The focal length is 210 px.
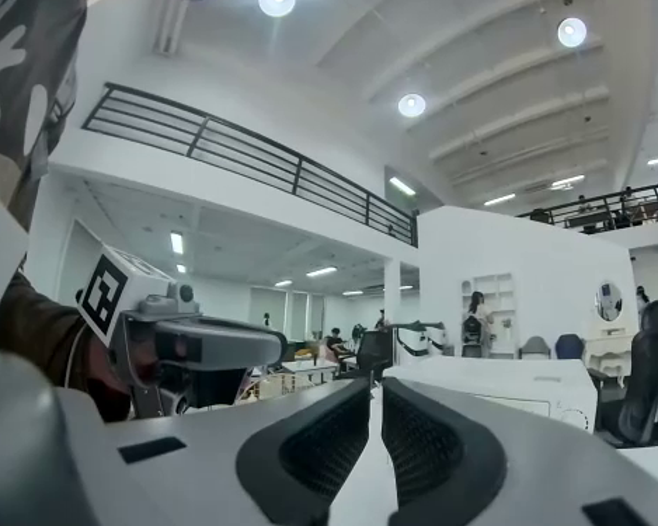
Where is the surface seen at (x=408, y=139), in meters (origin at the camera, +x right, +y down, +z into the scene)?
(2.056, -3.457, 5.111)

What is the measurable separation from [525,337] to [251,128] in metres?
5.27

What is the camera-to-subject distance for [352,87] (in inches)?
157.04

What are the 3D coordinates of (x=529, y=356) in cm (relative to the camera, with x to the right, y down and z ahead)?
(297.6, 144.1, 212.1)

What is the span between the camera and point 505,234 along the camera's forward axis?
2.90 metres

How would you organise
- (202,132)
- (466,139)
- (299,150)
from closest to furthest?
(202,132), (299,150), (466,139)

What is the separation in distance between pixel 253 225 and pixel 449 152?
18.052ft

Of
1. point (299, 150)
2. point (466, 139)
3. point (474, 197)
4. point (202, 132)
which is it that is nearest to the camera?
point (202, 132)

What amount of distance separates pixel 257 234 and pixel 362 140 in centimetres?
294.2

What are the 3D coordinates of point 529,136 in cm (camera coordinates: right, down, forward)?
(517.8, -362.5, 366.0)

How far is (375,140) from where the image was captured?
4.47 m

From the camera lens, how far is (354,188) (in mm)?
3902

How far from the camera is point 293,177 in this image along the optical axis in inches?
124.96

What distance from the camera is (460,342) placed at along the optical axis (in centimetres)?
299.5

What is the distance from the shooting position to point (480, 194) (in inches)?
245.67

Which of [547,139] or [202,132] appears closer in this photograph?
[202,132]

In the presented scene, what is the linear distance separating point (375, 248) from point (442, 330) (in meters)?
1.92

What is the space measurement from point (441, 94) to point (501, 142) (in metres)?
2.35

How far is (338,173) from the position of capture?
3.77m

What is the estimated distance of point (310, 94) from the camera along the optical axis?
141.97 inches

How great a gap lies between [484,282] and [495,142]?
4.44 m

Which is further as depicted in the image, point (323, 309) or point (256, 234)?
point (323, 309)

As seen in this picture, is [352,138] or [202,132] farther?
[352,138]
